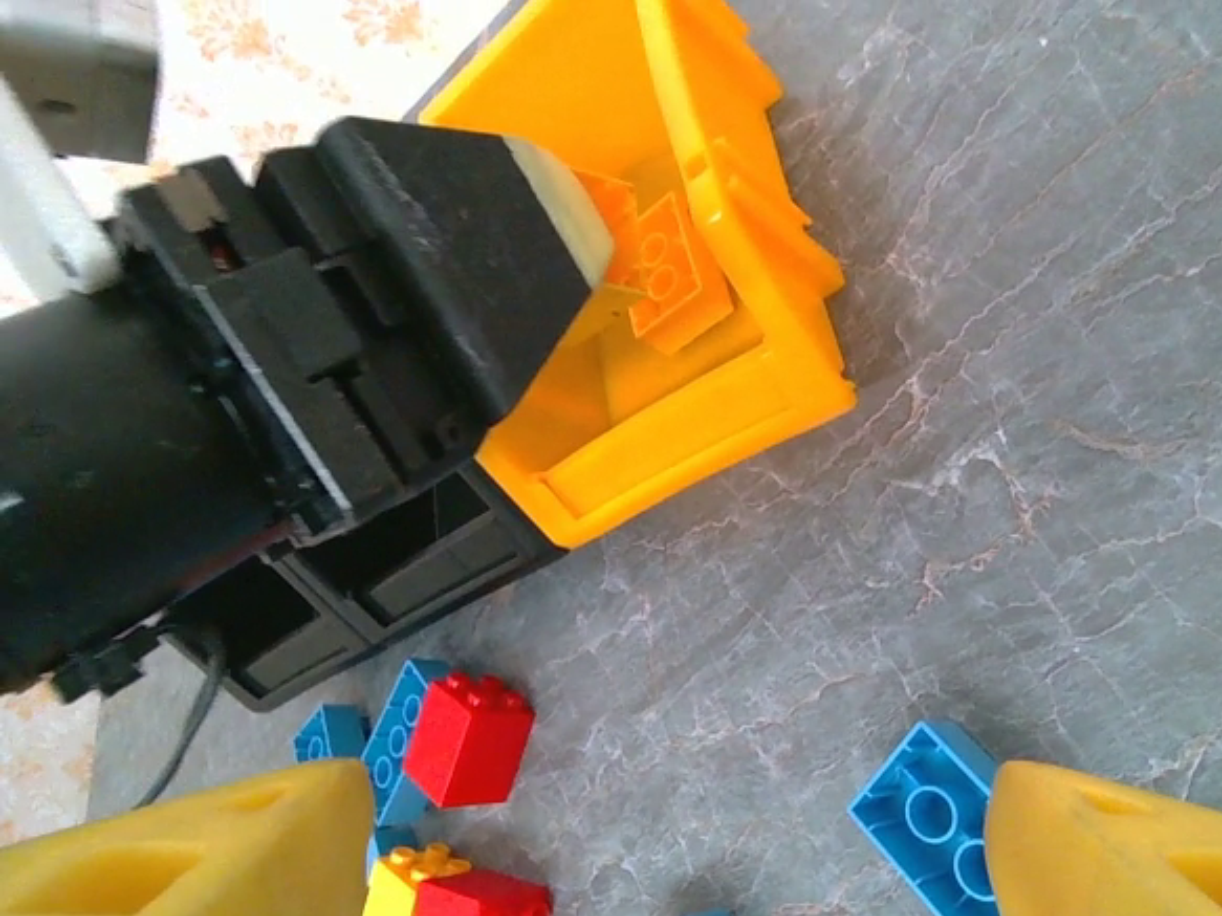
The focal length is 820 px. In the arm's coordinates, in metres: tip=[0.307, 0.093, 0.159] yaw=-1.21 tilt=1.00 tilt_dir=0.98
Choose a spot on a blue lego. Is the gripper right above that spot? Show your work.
Blue lego: at (944, 818)
Spot straight below the gripper: (1084, 772)
Error right in the picture ≈ -0.029 m
Error up in the picture ≈ -0.011 m
Picture right, in the arm's axes = (cos(yaw), sin(yaw)) = (cos(-1.21), sin(-1.21)) = (0.353, -0.936)
Picture up, in the arm's axes = (-sin(yaw), cos(yaw)) = (0.936, 0.353)
Move = error right × picture right + error up × picture up = -0.029 × (0.353, -0.936) + (-0.011) × (0.936, 0.353) = (-0.021, 0.023) m
Target = tip + move = (0.307, 0.093) + (-0.021, 0.023) = (0.286, 0.116) m
Distance to move = √((-0.021)² + 0.023²) = 0.031 m
Lined up (within 0.02 m)? 0.031 ≥ 0.02, so no
